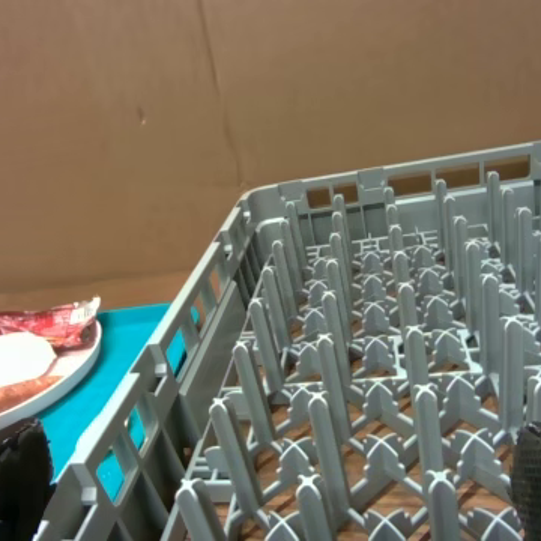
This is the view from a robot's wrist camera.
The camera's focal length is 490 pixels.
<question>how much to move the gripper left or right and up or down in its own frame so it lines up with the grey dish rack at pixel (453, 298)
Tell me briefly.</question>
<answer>Go 0.158 meters to the right and 0.141 meters down.</answer>
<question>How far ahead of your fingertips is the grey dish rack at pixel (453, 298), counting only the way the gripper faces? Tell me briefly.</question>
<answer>0.328 meters along the approach axis.</answer>
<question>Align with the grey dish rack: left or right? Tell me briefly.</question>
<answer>Right!</answer>
